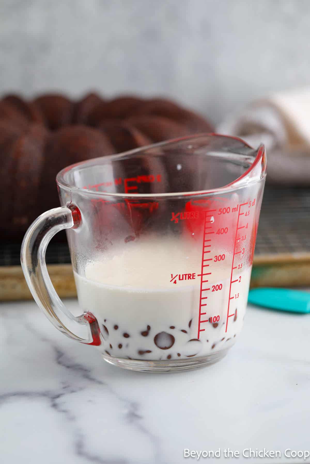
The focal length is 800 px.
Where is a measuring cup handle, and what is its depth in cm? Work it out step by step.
Pixel: (43, 279)
Endpoints: (39, 216), (70, 338)
Span in pixels = sqrt((70 - 39)**2 + (338 - 216)**2) = 126 px
Actual span ~ 7.2 cm
Distance from the camera = focal length * actual span / span in pixels = 800 * 7.2 / 126 = 45.7 cm
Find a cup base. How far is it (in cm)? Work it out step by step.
Pixel: (166, 364)
Endpoints: (107, 362), (223, 357)
Span in pixels = sqrt((223 - 107)**2 + (362 - 357)**2) = 116 px
Actual span ~ 6.9 cm
Distance from the camera = focal length * actual span / span in pixels = 800 * 6.9 / 116 = 47.6 cm
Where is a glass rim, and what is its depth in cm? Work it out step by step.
Pixel: (175, 194)
Endpoints: (55, 179), (264, 164)
Span in pixels = sqrt((264 - 55)**2 + (179 - 164)**2) = 210 px
Actual span ~ 11.9 cm
Distance from the camera = focal length * actual span / span in pixels = 800 * 11.9 / 210 = 45.3 cm
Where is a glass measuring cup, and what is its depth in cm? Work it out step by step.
Pixel: (155, 249)
Endpoints: (90, 344), (234, 138)
Span in pixels = sqrt((234 - 90)**2 + (344 - 138)**2) = 251 px
Actual span ~ 14.6 cm
Distance from the camera = focal length * actual span / span in pixels = 800 * 14.6 / 251 = 46.5 cm
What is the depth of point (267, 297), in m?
0.581
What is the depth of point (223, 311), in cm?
46.6
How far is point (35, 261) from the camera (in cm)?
45.6
